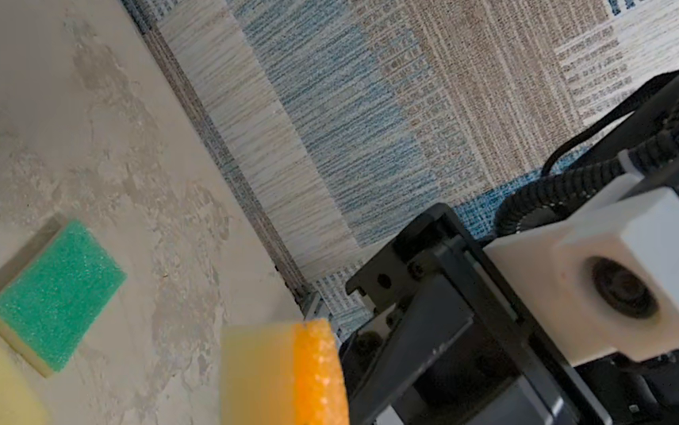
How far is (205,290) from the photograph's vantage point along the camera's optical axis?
601 mm

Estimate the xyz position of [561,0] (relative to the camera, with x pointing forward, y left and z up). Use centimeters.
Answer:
(65.3, -25.5, 22.7)

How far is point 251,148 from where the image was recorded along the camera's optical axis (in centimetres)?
81.1

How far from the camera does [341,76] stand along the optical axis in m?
0.740

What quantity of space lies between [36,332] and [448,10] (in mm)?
562

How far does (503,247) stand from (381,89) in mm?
560

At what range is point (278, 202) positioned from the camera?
83.4 cm

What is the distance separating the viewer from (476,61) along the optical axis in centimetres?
69.6

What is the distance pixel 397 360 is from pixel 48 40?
528 mm

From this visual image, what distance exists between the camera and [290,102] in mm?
768

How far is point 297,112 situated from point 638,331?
66.5 cm

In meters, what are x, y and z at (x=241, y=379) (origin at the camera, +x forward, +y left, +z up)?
(0.094, 0.018, -0.029)

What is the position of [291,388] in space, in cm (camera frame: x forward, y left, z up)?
(9.0, 0.9, -2.9)

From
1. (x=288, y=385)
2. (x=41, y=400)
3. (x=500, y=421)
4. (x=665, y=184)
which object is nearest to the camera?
(x=288, y=385)

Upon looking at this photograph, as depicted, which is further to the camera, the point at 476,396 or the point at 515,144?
the point at 515,144

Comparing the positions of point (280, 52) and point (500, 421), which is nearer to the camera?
point (500, 421)

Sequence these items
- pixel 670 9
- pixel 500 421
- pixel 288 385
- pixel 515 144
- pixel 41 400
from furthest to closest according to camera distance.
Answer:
pixel 515 144
pixel 670 9
pixel 41 400
pixel 500 421
pixel 288 385

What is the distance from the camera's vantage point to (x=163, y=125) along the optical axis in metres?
0.652

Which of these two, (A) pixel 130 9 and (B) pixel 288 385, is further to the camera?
(A) pixel 130 9

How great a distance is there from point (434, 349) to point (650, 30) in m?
0.609

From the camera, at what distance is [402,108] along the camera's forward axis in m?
0.738

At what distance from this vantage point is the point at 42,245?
1.441 feet
